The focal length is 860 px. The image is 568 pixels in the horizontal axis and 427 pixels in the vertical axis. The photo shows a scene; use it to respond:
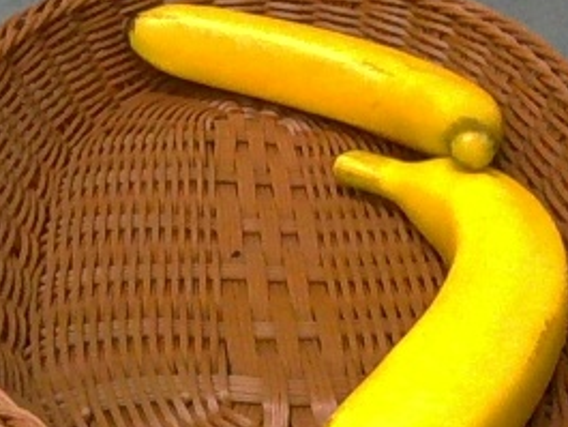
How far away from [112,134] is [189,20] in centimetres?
6.5

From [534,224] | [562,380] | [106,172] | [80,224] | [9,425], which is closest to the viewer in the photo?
[9,425]

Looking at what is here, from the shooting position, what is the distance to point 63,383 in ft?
0.904

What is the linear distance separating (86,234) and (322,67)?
0.131 meters

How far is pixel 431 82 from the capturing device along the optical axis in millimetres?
368

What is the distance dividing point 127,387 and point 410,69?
0.186 meters

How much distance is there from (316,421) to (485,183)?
0.371 ft

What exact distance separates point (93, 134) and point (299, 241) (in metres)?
0.114

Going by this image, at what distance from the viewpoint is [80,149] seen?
37.9 cm

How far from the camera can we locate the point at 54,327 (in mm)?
295

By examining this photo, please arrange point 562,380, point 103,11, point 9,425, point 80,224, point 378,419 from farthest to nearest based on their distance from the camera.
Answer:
point 103,11, point 80,224, point 562,380, point 378,419, point 9,425

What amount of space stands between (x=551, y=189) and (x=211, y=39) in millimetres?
160

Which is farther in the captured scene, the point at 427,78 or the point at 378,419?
the point at 427,78

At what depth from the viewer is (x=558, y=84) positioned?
13.94 inches

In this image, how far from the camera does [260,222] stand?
1.152ft

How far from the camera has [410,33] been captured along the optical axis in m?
0.416

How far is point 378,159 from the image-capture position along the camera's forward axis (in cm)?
35.9

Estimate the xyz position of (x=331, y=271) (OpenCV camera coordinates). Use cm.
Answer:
(1.7, 2.1, 33.2)

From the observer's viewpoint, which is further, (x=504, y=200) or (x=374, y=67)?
(x=374, y=67)

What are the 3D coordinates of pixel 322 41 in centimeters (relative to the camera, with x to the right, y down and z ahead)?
(1.7, -7.9, 39.2)

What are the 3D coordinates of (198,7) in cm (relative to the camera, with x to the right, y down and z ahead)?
(-4.1, -10.0, 40.9)

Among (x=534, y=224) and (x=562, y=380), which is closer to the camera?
(x=562, y=380)

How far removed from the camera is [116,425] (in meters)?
0.265
